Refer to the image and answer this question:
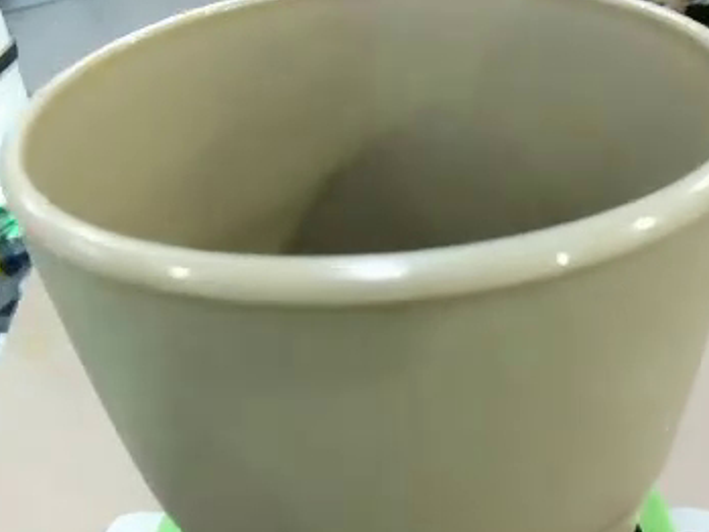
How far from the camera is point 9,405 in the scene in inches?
17.50

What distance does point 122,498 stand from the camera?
0.39 m

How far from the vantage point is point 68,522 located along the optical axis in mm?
377

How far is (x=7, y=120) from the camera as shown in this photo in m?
0.80
